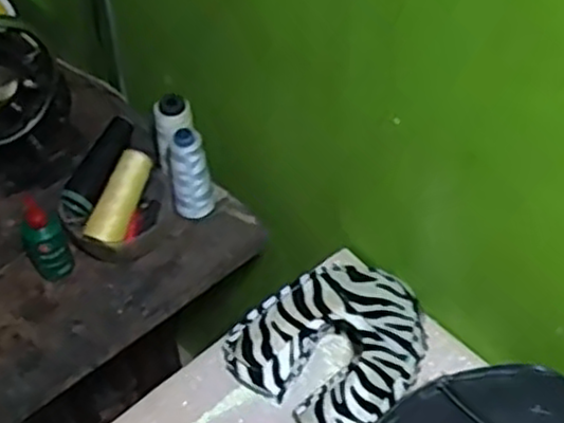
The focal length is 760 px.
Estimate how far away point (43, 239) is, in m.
0.794
